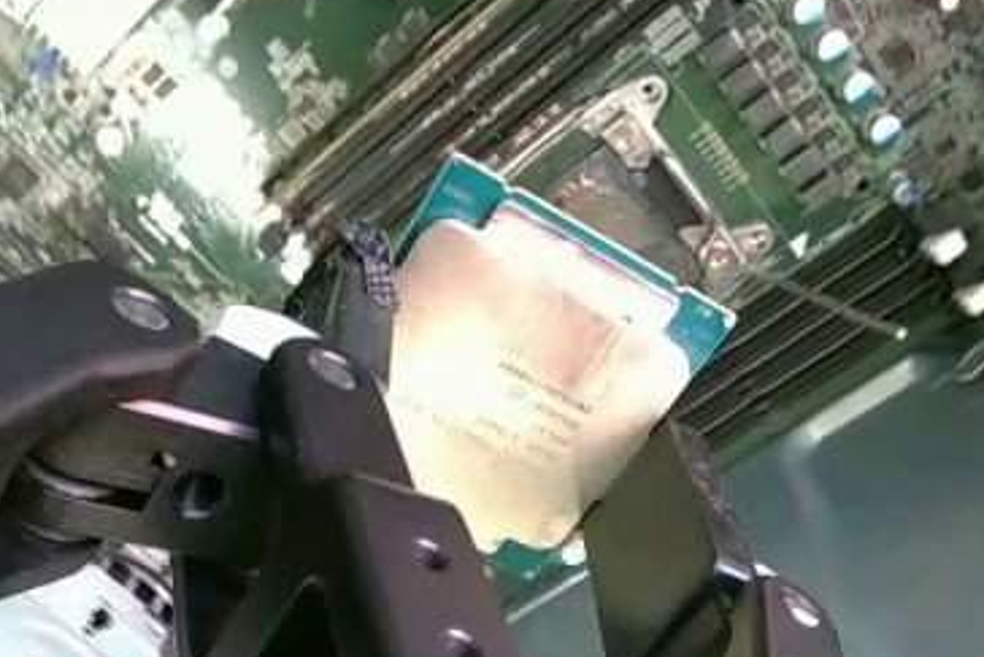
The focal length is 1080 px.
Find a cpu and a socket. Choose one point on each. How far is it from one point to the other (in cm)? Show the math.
Cpu: at (542, 360), depth: about 15.0 cm
Socket: at (660, 131), depth: about 30.9 cm
Gap across the image: about 9.7 cm
Depth gap = 30.9 - 15.0 = 15.9 cm
Straight-line distance = sqrt(gap across the image^2 + depth gap^2) = sqrt(9.7^2 + 15.9^2) = 18.6 cm
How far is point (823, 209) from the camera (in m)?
0.32
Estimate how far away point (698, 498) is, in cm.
14.1
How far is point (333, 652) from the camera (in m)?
0.09
